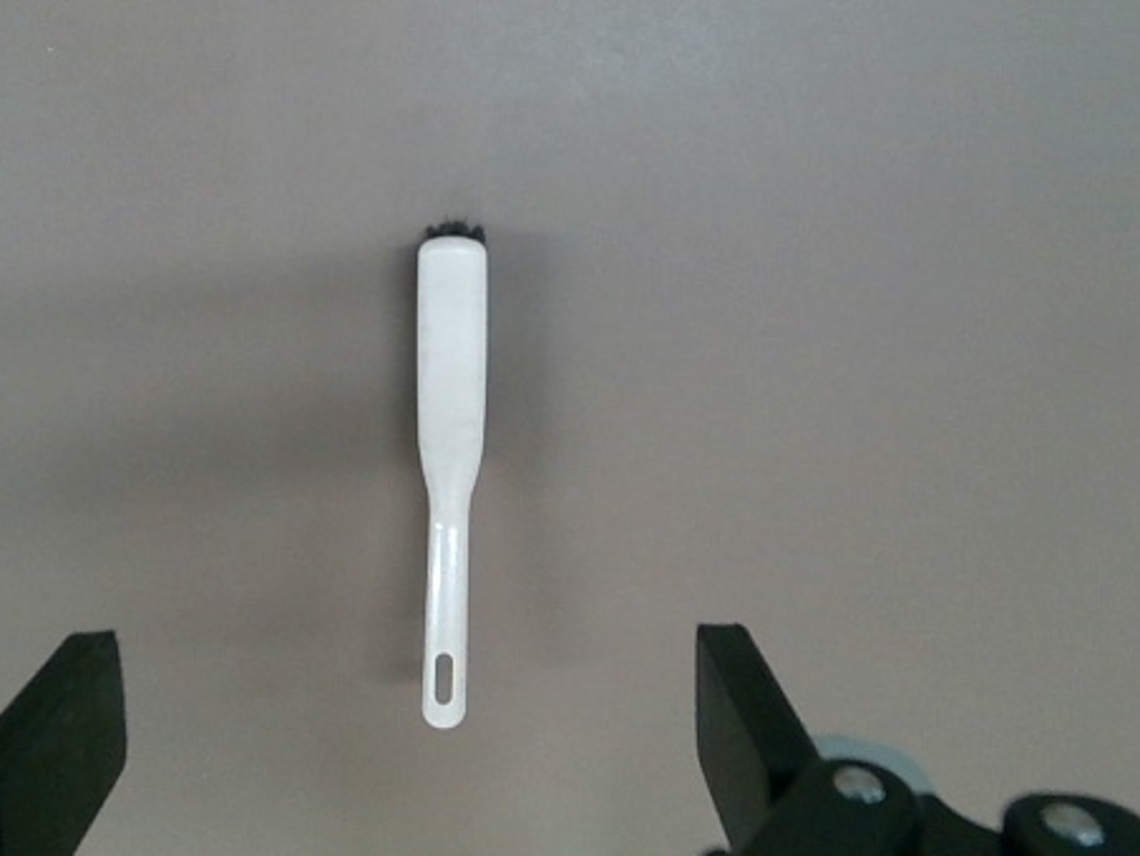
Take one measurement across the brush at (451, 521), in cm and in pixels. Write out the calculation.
Physical size ≈ 28.5 cm
Endpoints: (451, 235), (451, 726)
Size in the image = 726 - 235 = 491 px
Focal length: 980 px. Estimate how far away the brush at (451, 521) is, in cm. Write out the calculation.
Depth = focal length · physical size / size in the image = 980 · 28.5 / 491 = 56.9 cm
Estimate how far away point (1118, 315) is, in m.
0.586
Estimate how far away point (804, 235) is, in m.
0.581
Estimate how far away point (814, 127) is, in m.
0.568
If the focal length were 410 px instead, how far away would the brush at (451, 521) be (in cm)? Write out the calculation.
Depth = focal length · physical size / size in the image = 410 · 28.5 / 491 = 23.8 cm
